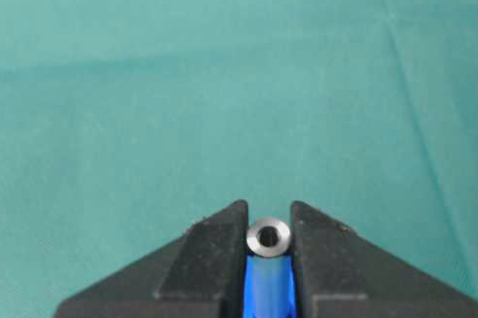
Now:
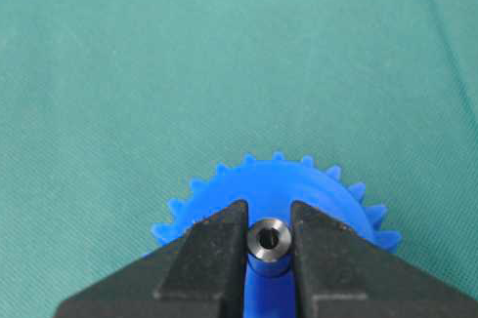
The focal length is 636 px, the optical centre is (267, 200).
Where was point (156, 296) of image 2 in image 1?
on the gripper
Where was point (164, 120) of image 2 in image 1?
[176, 201]
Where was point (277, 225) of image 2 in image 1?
moved
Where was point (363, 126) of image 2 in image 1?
[347, 208]
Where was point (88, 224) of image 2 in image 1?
hidden
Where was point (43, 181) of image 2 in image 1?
[70, 254]
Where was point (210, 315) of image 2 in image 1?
on the gripper
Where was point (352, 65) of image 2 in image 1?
[338, 155]
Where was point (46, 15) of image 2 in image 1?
[75, 107]
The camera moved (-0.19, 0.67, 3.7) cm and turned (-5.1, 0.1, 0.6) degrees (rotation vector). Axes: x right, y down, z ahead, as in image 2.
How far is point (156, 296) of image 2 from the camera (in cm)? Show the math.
Same point in image 1: it moves with the camera, so can't triangulate
Depth ≈ 9.4 cm
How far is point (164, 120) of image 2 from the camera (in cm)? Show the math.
Same point in image 1: (176, 201)
Lens distortion: small
Corrected for the turn = (176, 201) rotated by (5.1, -0.1, -0.6) degrees = (174, 145)
Shift in y = 145 - 120 = 25 px
Pixels from centre = 145 - 200 = -55 px
Depth = (focal length * move down - pixels from centre * move ahead) / shift = (636 * 0.67 - (-55) * 3.7) / 25 = (426.12 - (-203.5)) / 25 = 629.62 / 25 = 25.2 cm
